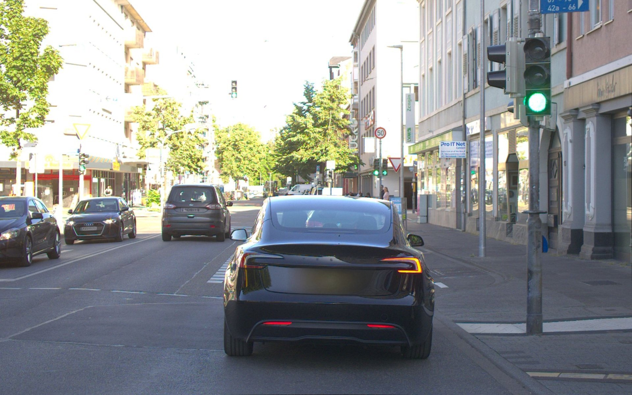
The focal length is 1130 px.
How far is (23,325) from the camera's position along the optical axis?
41.4 ft

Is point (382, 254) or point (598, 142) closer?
point (382, 254)

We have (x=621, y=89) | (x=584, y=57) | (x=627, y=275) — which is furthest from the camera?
(x=584, y=57)

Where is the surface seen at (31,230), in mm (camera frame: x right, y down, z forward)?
(-5665, 746, 22651)

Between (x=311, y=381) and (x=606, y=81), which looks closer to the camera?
(x=311, y=381)

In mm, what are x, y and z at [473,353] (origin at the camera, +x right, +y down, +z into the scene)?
(1552, 1543, 10948)

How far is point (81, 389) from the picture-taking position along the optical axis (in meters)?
8.66

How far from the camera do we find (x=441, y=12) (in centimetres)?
5175

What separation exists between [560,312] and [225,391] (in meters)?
6.96

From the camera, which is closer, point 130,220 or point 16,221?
point 16,221

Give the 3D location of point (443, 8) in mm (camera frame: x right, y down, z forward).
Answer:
(5936, -8429, 51696)

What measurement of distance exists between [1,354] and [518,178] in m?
24.6

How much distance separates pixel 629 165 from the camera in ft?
76.9

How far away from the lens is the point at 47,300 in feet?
51.5

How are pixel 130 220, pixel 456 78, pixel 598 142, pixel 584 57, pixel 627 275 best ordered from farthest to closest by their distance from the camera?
pixel 456 78 → pixel 130 220 → pixel 584 57 → pixel 598 142 → pixel 627 275

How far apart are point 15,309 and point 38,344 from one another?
355 centimetres

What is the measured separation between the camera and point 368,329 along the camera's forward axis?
8854mm

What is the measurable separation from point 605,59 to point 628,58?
165 cm

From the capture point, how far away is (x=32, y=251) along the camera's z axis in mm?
22396

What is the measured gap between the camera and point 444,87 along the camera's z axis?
49.6 metres

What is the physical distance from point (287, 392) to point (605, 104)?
53.0 ft

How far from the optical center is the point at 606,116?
23400 mm

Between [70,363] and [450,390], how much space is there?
3.43 m
